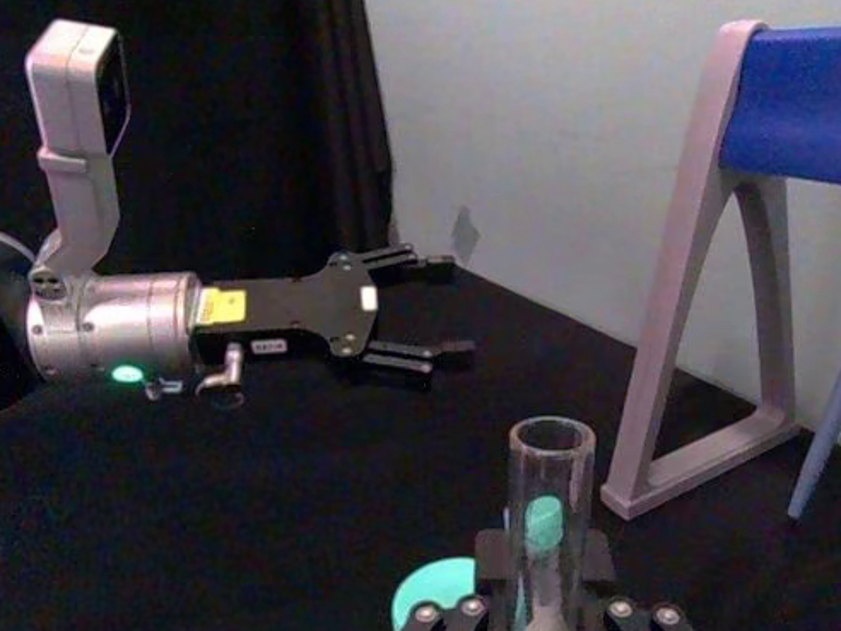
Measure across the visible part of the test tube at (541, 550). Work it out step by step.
True size ~ 1.5 cm
Edge pixels: (510, 550), (582, 552)
Size in pixels = sqrt((582 - 510)**2 + (552 - 550)**2) = 72 px
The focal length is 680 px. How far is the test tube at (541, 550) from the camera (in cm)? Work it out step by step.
Depth = focal length * true size / size in pixels = 680 * 1.5 / 72 = 14.2 cm
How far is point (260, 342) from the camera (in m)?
0.363
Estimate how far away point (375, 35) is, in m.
0.906
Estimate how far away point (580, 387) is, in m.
0.557
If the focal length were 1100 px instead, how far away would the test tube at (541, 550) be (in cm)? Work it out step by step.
Depth = focal length * true size / size in pixels = 1100 * 1.5 / 72 = 22.9 cm
